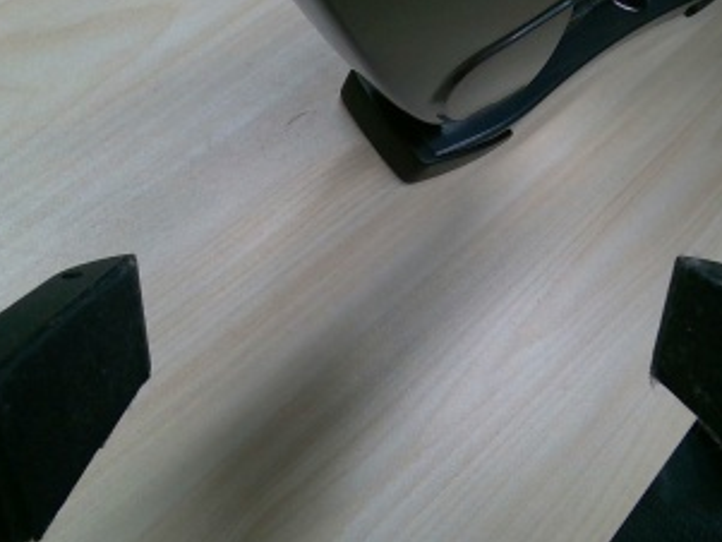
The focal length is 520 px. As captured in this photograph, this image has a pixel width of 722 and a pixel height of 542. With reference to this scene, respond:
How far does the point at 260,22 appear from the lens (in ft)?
0.632

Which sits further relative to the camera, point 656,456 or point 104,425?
point 656,456

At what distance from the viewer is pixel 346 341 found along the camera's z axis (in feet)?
0.552

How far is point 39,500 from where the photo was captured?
0.220 feet

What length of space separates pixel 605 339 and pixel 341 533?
0.116m

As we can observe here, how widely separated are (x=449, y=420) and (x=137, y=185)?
125 millimetres

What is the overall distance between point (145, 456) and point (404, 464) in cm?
7.6

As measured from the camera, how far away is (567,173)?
8.16 inches

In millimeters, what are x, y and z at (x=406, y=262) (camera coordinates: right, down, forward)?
(16, -3, 181)

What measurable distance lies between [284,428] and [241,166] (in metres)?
0.086

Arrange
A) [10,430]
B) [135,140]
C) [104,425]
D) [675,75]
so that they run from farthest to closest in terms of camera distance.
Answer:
[675,75] > [135,140] > [104,425] > [10,430]

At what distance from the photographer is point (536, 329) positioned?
0.609 feet

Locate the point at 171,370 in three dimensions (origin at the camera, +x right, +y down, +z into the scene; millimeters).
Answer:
(-56, 29, 153)

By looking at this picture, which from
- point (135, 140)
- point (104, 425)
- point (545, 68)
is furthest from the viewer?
point (545, 68)

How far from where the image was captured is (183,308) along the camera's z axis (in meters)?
0.159

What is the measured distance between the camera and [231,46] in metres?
0.187

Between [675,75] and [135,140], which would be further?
[675,75]

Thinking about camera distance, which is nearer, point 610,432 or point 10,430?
point 10,430

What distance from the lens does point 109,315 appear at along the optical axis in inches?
3.27

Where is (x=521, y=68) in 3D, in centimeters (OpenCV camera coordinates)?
(4.2, -5.3, 13.6)

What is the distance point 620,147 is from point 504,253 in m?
0.077

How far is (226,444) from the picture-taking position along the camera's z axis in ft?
0.497

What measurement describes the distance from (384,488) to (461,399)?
38mm
